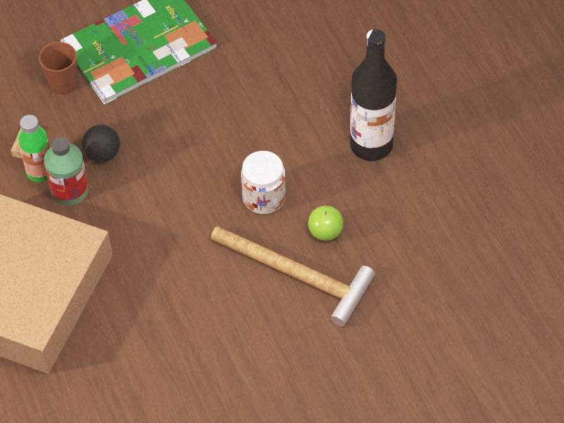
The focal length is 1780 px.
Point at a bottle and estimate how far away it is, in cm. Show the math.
Position in the image: (33, 148)
Endpoints: (21, 151), (48, 145)
Size in pixels = √((48 − 21)² + (151 − 145)²) = 28 px
True size ≈ 4.7 cm
Distance from the camera = focal length × true size ÷ size in pixels = 1780 × 4.7 ÷ 28 = 298.8 cm
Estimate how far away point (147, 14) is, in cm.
330.3
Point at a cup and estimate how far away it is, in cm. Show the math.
Position in the image: (59, 66)
Endpoints: (57, 41), (57, 94)
Size in pixels = 94 − 41 = 53 px
True size ≈ 9.4 cm
Distance from the camera = focal length × true size ÷ size in pixels = 1780 × 9.4 ÷ 53 = 315.7 cm
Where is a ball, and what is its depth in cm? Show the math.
Position in the image: (101, 143)
Endpoints: (87, 130), (114, 156)
Size in pixels = √((114 − 87)² + (156 − 130)²) = 37 px
True size ≈ 6.5 cm
Distance from the camera = focal length × true size ÷ size in pixels = 1780 × 6.5 ÷ 37 = 312.7 cm
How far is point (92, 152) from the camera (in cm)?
309.5
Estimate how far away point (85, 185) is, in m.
3.081
